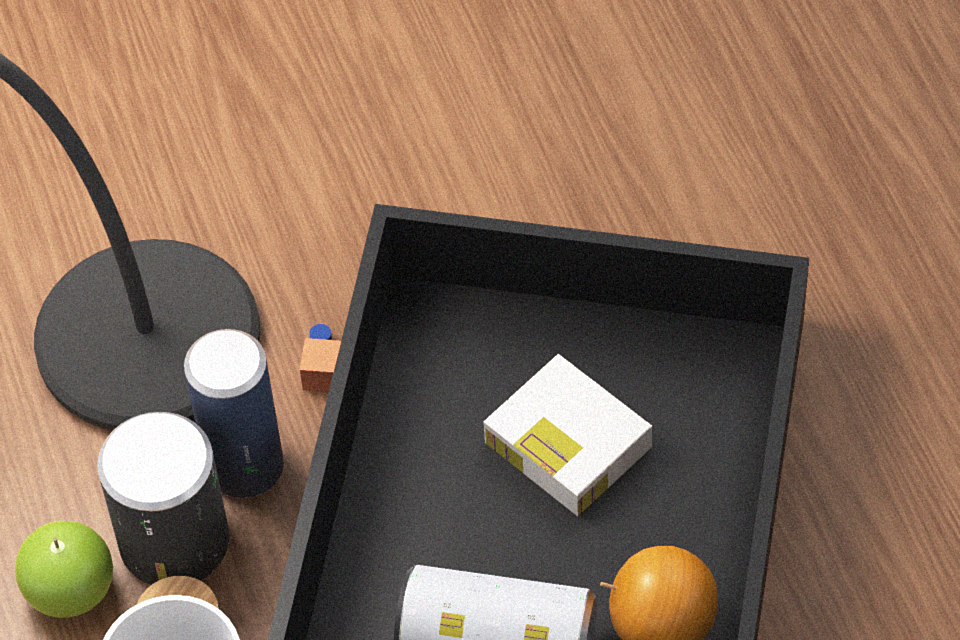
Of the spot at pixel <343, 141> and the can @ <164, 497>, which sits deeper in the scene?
Of the two, the spot at pixel <343, 141> and the can @ <164, 497>, the farther is the spot at pixel <343, 141>.
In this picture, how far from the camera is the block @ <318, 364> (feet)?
The camera is separated from the block @ <318, 364> by 6.8 feet.
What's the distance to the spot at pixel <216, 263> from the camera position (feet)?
Seen from the camera, the spot at pixel <216, 263> lies at a depth of 7.0 feet.
